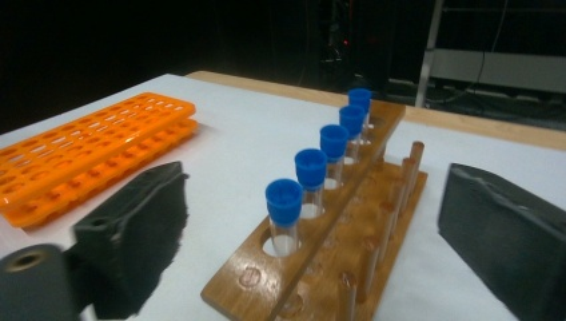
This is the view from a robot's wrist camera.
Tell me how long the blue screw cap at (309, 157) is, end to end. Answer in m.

approximately 0.021 meters

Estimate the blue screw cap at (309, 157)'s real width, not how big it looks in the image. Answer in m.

approximately 0.014 meters

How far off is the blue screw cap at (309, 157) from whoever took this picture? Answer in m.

approximately 0.150 meters

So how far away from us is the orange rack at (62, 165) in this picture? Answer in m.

approximately 0.313 meters

